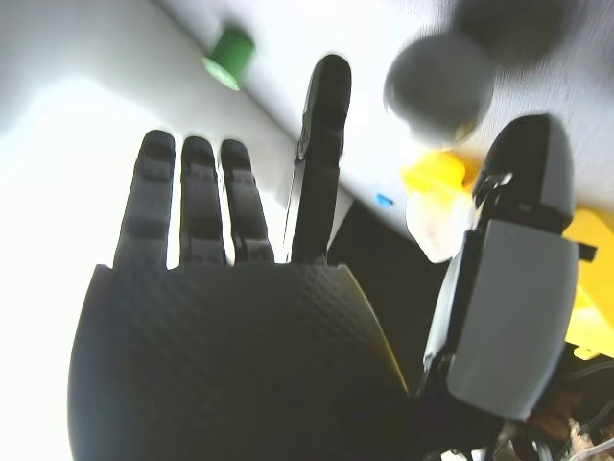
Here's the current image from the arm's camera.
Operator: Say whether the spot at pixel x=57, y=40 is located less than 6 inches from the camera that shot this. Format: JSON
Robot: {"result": false}
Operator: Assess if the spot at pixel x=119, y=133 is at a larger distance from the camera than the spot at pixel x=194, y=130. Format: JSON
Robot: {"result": false}
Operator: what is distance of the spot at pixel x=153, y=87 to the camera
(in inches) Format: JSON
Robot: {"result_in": 12.9}
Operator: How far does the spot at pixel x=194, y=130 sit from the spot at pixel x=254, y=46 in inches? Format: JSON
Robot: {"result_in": 5.9}
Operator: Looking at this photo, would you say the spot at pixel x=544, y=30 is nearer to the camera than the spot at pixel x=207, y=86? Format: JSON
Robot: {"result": true}
